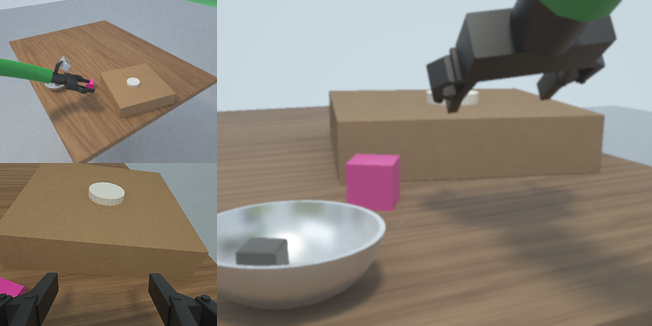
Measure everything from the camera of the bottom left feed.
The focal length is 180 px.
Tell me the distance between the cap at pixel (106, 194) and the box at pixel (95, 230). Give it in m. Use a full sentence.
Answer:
Measured point to point, the cap at pixel (106, 194) and the box at pixel (95, 230) are 0.081 m apart.
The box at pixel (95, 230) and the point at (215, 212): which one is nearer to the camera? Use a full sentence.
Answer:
Of the box at pixel (95, 230) and the point at (215, 212), nearest the camera position is the box at pixel (95, 230).
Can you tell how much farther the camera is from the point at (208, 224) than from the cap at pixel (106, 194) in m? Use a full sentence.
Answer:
Taking the cap at pixel (106, 194) as the reference, the point at (208, 224) is farther away by 1.459 m.
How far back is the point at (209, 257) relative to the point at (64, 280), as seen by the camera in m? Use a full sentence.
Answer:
Seen from the camera, the point at (209, 257) lies further off than the point at (64, 280) by about 0.075 m.
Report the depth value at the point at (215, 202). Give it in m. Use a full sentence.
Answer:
Along the camera's viewing axis, the point at (215, 202) is 2.125 m out.
